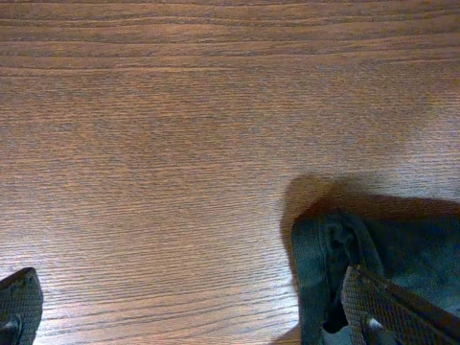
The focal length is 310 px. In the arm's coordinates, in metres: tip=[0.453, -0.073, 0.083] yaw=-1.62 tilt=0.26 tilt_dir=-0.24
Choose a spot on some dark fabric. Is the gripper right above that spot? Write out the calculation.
Dark fabric: pixel (435, 255)
Where the gripper would land: (186, 199)
Gap right in the picture ≈ 0.153 m
Gap up in the picture ≈ -0.035 m
Picture right, in the arm's axes = (cos(yaw), sin(yaw)) = (cos(-1.62), sin(-1.62)) = (-0.049, -0.999)
Picture up, in the arm's axes = (-sin(yaw), cos(yaw)) = (0.999, -0.049)
Move = gap right * picture right + gap up * picture up = 0.153 * (-0.049, -0.999) + (-0.035) * (0.999, -0.049) = (-0.042, -0.151) m
Goal = tip + move = (0.453, -0.073) + (-0.042, -0.151) = (0.411, -0.224) m
Length of the move = sqrt((-0.042)^2 + (-0.151)^2) = 0.157 m
Lined up (within 0.02 m)? 0.157 >= 0.02, so no
